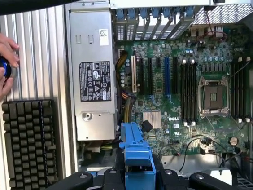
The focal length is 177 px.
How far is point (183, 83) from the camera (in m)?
0.435
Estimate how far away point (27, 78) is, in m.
0.455
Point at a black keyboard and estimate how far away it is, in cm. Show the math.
Location: (29, 144)
Edges: (7, 153), (55, 148)
Apparent size = √((55 - 7)² + (153 - 148)²) = 48 px
Real size ≈ 11.6 cm
Depth = focal length · real size / apparent size = 177 · 11.6 / 48 = 42.8 cm
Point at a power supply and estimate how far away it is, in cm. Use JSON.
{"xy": [94, 76], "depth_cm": 28.8}
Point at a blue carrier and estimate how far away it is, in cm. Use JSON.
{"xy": [134, 148], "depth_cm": 12.9}
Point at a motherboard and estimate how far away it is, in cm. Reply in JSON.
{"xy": [181, 81], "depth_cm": 43.5}
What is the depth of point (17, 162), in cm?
43.6
